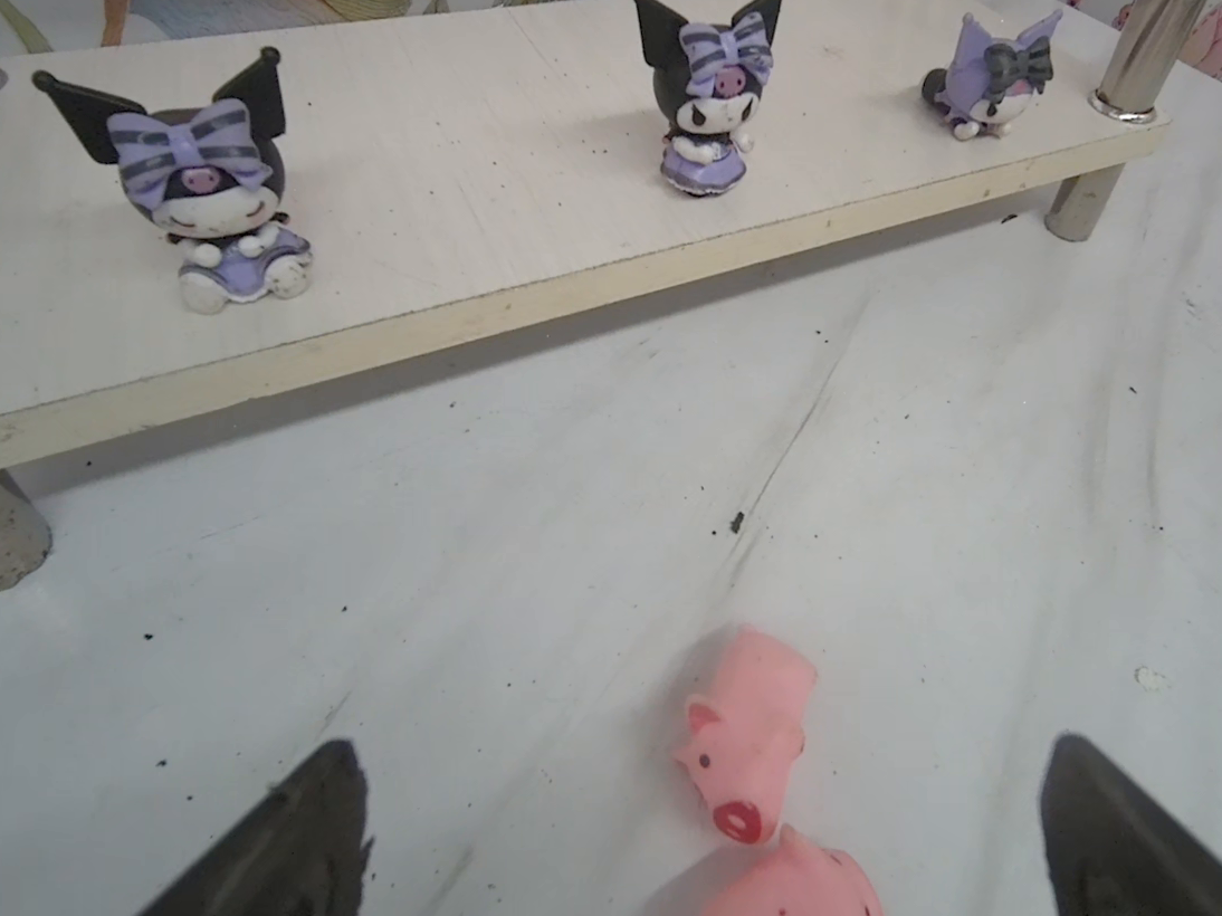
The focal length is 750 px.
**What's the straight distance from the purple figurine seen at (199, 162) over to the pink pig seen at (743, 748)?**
0.188 m

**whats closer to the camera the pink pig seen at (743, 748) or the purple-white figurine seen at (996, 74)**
the pink pig

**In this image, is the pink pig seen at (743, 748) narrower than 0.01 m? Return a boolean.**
false

